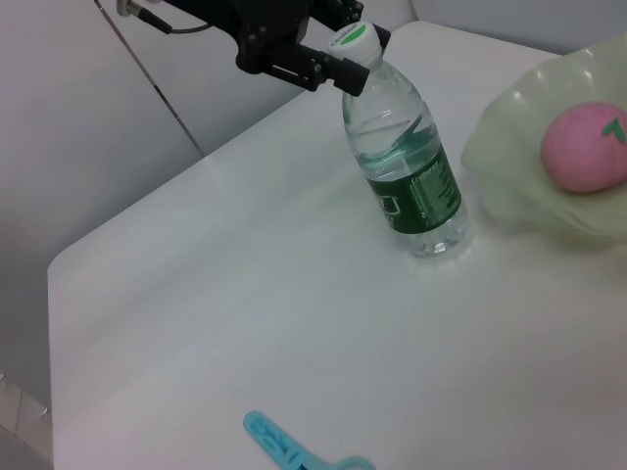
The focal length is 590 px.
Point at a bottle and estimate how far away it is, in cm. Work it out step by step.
Pixel: (393, 136)
Endpoints: (345, 28), (444, 251)
Size in the image = √((444 − 345)² + (251 − 28)²) = 244 px
Real size ≈ 18.0 cm
Distance from the camera = focal length × real size / size in the image = 590 × 18.0 / 244 = 43.5 cm
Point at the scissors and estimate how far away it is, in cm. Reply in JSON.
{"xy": [288, 454], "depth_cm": 38.4}
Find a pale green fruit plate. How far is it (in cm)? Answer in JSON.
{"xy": [502, 152], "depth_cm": 46.7}
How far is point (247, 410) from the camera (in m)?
0.438
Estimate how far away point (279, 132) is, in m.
0.759
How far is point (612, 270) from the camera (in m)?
0.389
